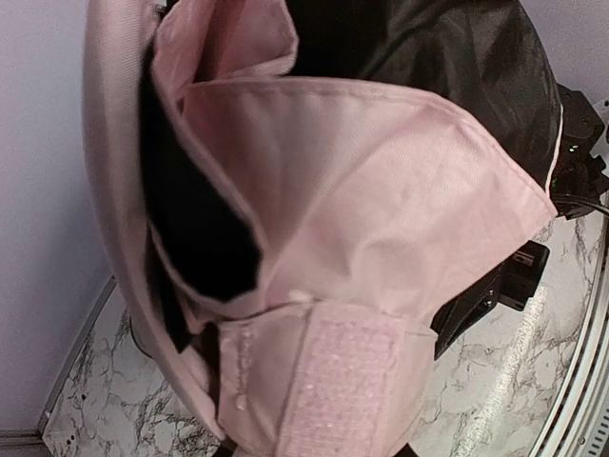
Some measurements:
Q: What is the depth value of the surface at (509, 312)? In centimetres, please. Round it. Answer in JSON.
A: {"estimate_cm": 37}
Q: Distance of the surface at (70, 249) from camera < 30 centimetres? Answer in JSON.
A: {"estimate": false}
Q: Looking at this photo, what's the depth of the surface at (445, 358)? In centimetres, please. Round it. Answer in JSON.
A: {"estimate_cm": 37}
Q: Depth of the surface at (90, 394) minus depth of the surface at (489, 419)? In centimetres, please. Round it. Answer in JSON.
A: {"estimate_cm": 11}
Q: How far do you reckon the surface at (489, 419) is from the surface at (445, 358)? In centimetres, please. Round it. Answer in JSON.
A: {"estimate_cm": 11}
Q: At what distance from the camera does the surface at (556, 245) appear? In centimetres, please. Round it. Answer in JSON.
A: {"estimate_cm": 39}
